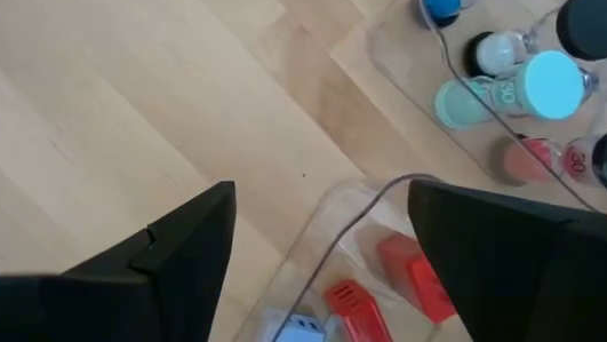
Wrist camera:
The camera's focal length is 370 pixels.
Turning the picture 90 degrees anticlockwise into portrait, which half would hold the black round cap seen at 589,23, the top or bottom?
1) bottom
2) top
2)
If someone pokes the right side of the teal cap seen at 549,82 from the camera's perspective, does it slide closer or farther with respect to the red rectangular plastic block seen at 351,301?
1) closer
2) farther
1)
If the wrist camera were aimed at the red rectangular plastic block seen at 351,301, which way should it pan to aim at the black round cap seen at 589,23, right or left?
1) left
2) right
2)
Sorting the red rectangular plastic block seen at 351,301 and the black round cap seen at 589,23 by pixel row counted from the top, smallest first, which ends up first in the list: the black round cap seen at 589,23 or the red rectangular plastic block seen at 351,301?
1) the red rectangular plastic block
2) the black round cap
2)
